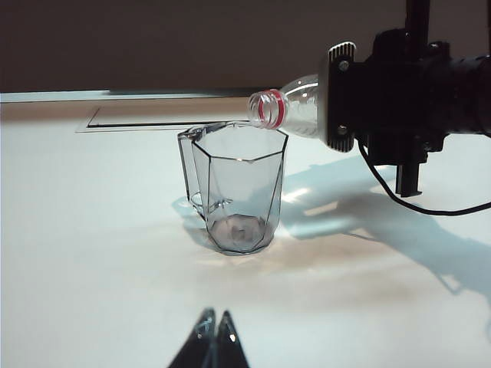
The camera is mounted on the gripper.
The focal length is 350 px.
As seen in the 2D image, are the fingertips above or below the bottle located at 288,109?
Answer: Below
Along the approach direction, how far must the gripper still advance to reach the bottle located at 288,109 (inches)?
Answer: About 9.7 inches
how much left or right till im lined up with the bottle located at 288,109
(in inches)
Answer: 1.6 inches to the right
